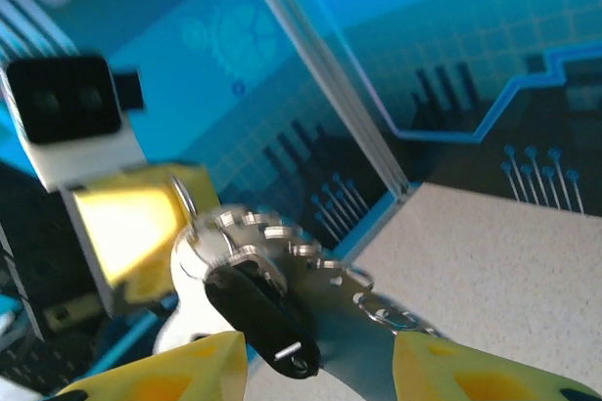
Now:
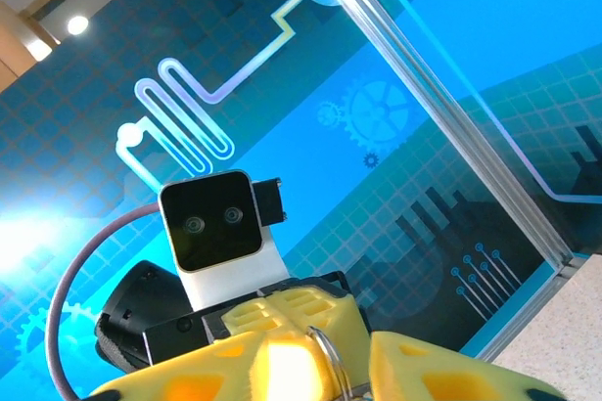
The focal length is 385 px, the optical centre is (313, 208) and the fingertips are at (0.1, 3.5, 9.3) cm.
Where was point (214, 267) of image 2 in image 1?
[67, 143]
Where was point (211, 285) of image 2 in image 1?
[63, 161]
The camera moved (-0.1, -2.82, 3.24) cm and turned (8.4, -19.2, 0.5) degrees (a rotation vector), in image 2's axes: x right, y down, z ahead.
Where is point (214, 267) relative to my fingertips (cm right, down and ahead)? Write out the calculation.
In image 1: (67, 143)
Lens distortion: small
Corrected for the turn = (67, 143) rotated by (-8.4, 19.2, -0.5) degrees = (223, 207)
Disparity in y = 207 - 267 = -60 px
Pixels from centre = 207 - 208 = -1 px
Depth = (focal length × move down - pixels from centre × move ahead) / disparity = (385 × (-2.82) - (-1) × 3.24) / (-60) = (-1085.7 - (-3.24)) / (-60) = -1082.46 / (-60) = 18.0 cm
Right of the camera = (x - centre x) × depth / focal length = (214 - 313) × 18.0 / 385 = -4.6 cm
Down from the camera = (y - centre y) × depth / focal length = (267 - 208) × 18.0 / 385 = 2.8 cm
From the fingertips = (right, down, depth) - fingertips = (-4.6, 2.8, 18.0) - (0.1, 3.5, 9.3) = (-4.7, -0.7, 8.7) cm
Between the fingers? no
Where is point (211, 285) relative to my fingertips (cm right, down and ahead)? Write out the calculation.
In image 1: (63, 161)
Lens distortion: small
Corrected for the turn = (63, 161) rotated by (-8.4, 19.2, -0.5) degrees = (219, 222)
Disparity in y = 222 - 285 = -63 px
Pixels from centre = 222 - 208 = 14 px
Depth = (focal length × move down - pixels from centre × move ahead) / disparity = (385 × (-2.82) - 14 × 3.24) / (-63) = (-1085.7 - 45.36) / (-63) = -1131.06 / (-63) = 18.0 cm
Right of the camera = (x - centre x) × depth / focal length = (211 - 313) × 18.0 / 385 = -4.8 cm
Down from the camera = (y - centre y) × depth / focal length = (285 - 208) × 18.0 / 385 = 3.6 cm
From the fingertips = (right, down, depth) - fingertips = (-4.8, 3.6, 18.0) - (0.1, 3.5, 9.3) = (-4.9, 0.1, 8.7) cm
Between the fingers? no
